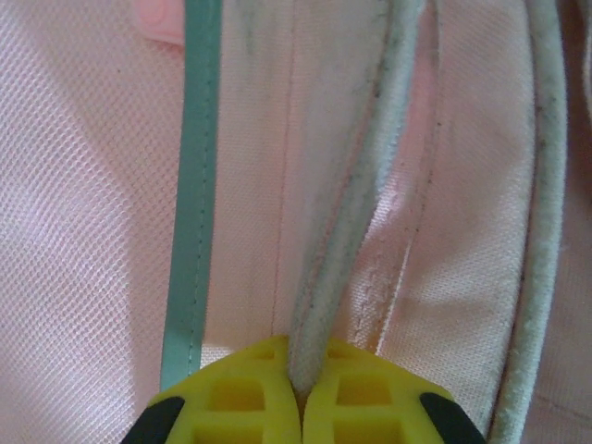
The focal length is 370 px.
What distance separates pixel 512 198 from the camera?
81 millimetres

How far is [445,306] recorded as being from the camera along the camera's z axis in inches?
3.32

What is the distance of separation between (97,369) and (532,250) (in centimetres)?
11.2

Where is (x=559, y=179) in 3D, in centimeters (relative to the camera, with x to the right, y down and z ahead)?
(5.9, -0.9, 8.0)

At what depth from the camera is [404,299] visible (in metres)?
0.09

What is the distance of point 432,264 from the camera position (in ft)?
0.28

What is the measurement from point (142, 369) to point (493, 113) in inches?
4.19

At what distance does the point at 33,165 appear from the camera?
86 mm

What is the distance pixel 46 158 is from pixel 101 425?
0.237 feet

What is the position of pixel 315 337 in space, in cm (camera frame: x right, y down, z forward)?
(0.4, 2.3, 7.3)

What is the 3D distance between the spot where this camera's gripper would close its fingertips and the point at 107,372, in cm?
5.2

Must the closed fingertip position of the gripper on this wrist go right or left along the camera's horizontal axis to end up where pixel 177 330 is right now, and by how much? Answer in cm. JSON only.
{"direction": "left", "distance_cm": 3.2}

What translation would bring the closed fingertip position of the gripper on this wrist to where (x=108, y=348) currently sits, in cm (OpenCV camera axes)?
(-5.1, -0.2, 0.1)

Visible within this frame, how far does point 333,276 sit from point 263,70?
0.158 feet

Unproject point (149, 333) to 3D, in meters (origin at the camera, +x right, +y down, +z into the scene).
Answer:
(-0.038, 0.029, 0.093)

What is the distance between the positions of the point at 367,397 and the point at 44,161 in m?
0.09

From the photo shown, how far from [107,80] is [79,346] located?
68 mm

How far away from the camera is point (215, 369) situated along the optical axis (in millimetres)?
73

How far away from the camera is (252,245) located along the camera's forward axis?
8.8 cm

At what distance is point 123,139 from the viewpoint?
3.36 inches

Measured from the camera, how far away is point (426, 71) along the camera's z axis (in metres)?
0.08
